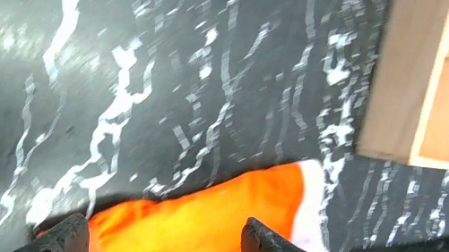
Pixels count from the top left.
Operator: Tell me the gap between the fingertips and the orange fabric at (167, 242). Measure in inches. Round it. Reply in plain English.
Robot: Around 4 in, I'd say.
